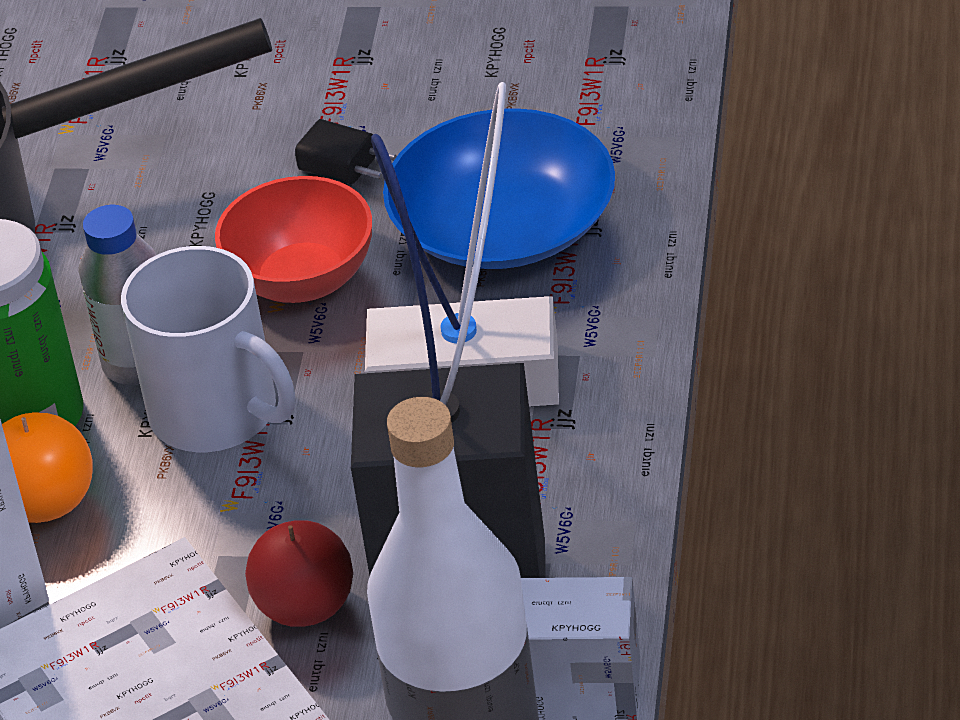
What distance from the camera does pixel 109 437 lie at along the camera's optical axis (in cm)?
203.2

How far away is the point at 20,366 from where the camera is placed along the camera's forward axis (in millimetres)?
1974

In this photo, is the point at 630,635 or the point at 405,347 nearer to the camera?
the point at 630,635

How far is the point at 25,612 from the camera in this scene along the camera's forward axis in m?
1.931

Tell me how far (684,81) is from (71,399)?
475 millimetres

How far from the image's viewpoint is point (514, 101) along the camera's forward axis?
2224mm

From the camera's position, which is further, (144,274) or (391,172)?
(144,274)

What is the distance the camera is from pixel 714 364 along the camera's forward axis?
10.665ft

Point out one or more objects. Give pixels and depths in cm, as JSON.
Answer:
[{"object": "bowl", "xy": [529, 192], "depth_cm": 215.1}, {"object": "mug", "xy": [209, 365], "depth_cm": 196.8}]

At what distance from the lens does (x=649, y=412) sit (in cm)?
200.3

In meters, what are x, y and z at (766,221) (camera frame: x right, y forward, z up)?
(0.287, 3.392, 0.139)

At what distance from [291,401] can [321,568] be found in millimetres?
136

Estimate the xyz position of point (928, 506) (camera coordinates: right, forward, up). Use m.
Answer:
(0.409, 3.090, -0.134)

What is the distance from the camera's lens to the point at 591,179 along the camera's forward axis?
6.996 ft

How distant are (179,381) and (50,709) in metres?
0.219

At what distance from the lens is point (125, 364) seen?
2.051 metres

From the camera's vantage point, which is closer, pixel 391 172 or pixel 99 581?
pixel 391 172

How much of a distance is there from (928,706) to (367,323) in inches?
41.55
